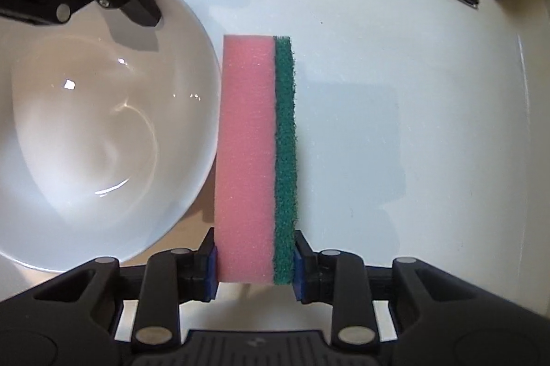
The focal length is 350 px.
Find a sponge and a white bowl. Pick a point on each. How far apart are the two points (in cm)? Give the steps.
Sponge: pixel (256, 152), depth ≈ 12.2 cm
White bowl: pixel (75, 135), depth ≈ 18.8 cm
Offset across the image ≈ 10.8 cm
Depth offset = 18.8 − 12.2 = 6.6 cm
Total distance = √(offset across the image² + depth offset²) = √(10.8² + 6.6²) = 12.7 cm
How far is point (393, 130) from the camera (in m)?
0.25
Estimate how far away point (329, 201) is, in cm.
23.4
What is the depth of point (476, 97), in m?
0.28
